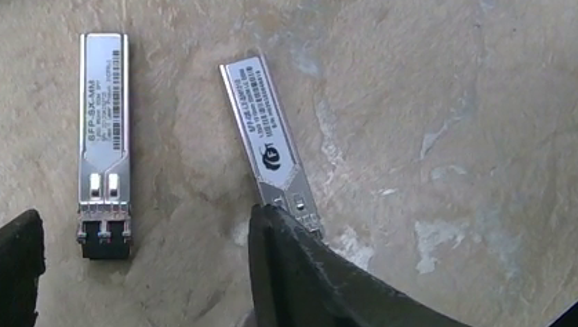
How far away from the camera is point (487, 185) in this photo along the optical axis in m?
0.19

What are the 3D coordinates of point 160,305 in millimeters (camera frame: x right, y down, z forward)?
(-37, 41, 171)

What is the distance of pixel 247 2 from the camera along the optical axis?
0.17 m

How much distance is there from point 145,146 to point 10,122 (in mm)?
38

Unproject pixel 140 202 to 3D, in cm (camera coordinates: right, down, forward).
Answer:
(-4.3, 1.1, 16.6)

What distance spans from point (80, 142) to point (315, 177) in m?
0.07

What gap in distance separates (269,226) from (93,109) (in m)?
0.06

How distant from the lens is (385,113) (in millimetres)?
181

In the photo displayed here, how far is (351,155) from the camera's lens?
180 millimetres

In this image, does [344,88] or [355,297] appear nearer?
[355,297]

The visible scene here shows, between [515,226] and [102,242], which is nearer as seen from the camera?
[102,242]

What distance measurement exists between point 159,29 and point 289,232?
2.70 inches

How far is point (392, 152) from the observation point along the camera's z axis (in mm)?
183

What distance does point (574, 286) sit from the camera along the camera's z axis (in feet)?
0.66

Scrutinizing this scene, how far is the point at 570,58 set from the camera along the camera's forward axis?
7.61 inches

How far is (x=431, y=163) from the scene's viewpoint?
0.611ft

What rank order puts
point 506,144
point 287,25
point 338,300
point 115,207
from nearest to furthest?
point 338,300 < point 115,207 < point 287,25 < point 506,144

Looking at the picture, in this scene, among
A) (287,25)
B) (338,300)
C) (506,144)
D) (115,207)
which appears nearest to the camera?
(338,300)

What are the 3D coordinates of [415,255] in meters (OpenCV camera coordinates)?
(0.037, 0.027, 0.188)

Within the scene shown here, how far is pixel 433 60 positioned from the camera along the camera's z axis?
0.599ft

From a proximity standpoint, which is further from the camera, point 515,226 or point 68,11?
point 515,226

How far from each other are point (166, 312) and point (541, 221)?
4.61 inches
